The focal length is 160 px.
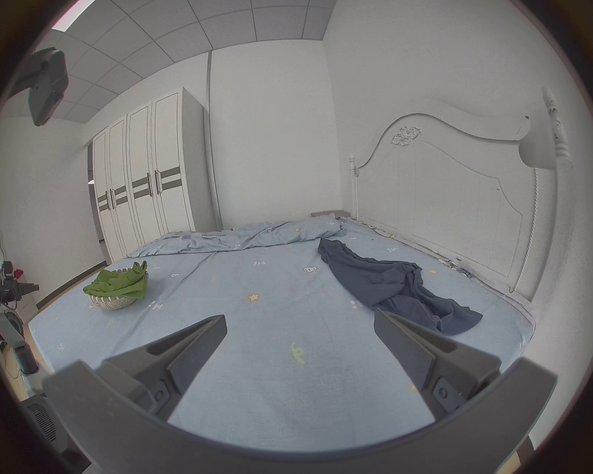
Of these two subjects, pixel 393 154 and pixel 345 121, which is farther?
pixel 345 121

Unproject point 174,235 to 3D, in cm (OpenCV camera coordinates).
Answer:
(-101.1, -1.9, 113.5)

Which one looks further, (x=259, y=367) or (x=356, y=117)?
(x=356, y=117)

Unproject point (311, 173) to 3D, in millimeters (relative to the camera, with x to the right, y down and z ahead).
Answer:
(181, -770, 1845)

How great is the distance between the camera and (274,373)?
227mm

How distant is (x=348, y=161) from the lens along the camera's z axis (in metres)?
1.497

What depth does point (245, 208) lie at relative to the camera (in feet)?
6.212

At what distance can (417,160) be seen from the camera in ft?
1.948

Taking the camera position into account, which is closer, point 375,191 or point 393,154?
point 393,154

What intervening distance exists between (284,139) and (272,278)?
174.4 centimetres

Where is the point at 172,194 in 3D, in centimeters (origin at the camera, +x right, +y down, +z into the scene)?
(-119.5, -41.4, 128.9)

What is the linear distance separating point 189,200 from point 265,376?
1578 mm

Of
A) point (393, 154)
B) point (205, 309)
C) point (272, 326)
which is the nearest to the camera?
point (272, 326)

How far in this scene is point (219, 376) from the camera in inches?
8.44

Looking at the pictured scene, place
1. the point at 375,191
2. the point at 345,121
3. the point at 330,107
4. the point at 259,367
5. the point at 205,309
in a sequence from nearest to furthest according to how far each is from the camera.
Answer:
1. the point at 259,367
2. the point at 205,309
3. the point at 375,191
4. the point at 345,121
5. the point at 330,107

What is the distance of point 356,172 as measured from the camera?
1245mm

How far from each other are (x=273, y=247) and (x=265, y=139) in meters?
1.483

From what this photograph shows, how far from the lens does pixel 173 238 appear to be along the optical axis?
1.091m

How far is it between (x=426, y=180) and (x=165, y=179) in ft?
6.541

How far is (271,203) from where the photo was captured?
1901 millimetres

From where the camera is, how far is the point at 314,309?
38.7 cm

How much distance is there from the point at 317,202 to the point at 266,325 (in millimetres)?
1747

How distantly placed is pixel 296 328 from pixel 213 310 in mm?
244
